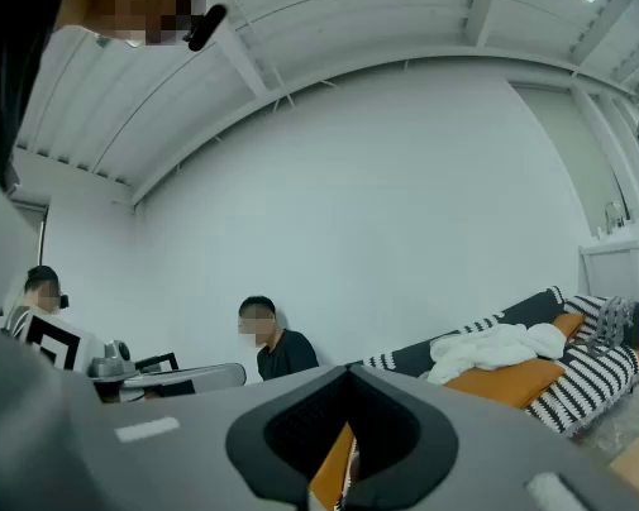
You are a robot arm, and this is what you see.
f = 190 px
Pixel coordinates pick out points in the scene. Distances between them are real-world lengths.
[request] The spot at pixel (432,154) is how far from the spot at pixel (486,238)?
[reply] 60.5 cm
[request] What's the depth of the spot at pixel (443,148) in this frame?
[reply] 96.7 cm
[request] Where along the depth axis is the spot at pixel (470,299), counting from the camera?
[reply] 83.2 cm
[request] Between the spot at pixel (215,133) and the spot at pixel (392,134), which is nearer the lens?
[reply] the spot at pixel (392,134)
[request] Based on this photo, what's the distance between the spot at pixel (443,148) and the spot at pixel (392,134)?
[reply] 33.5 cm
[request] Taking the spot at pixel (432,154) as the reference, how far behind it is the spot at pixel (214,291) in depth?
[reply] 37.0 cm
